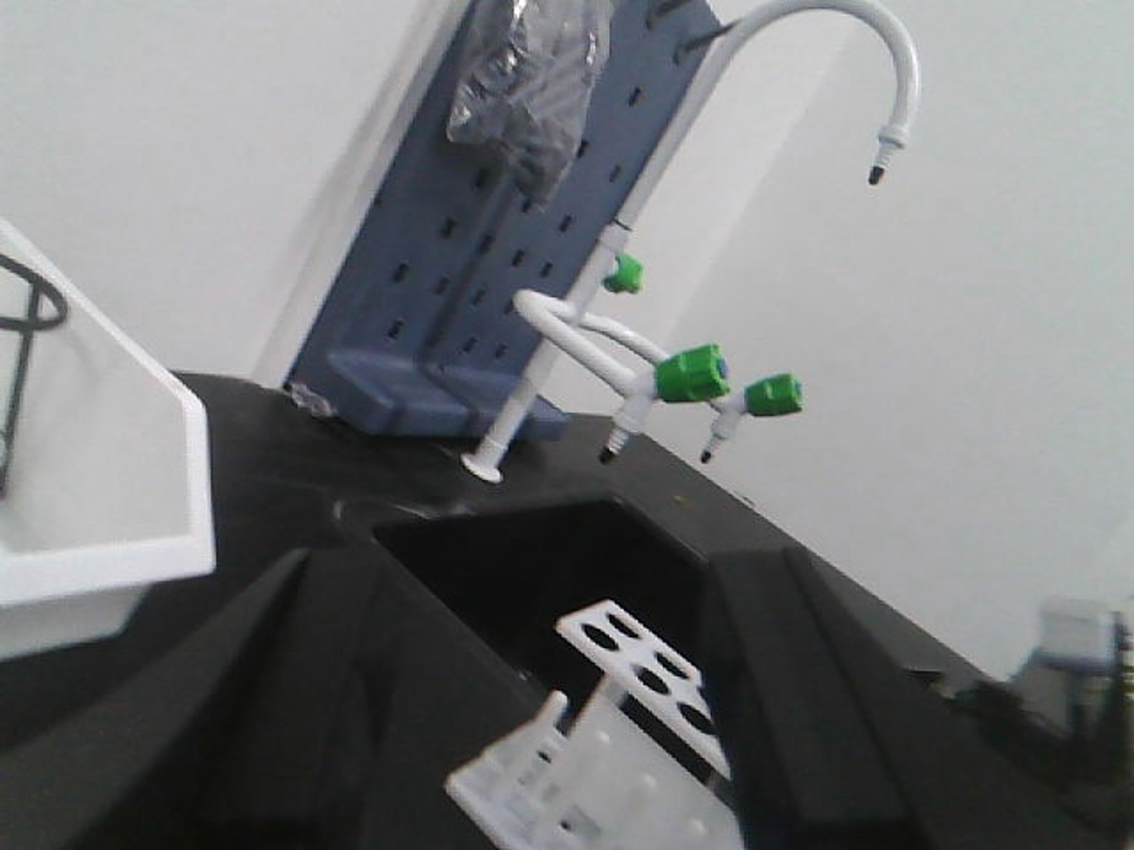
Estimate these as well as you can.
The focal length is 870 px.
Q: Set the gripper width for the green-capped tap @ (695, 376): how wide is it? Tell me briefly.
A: 3.8 centimetres, roughly.
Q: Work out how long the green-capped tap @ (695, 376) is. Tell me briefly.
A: That's around 5.7 centimetres.
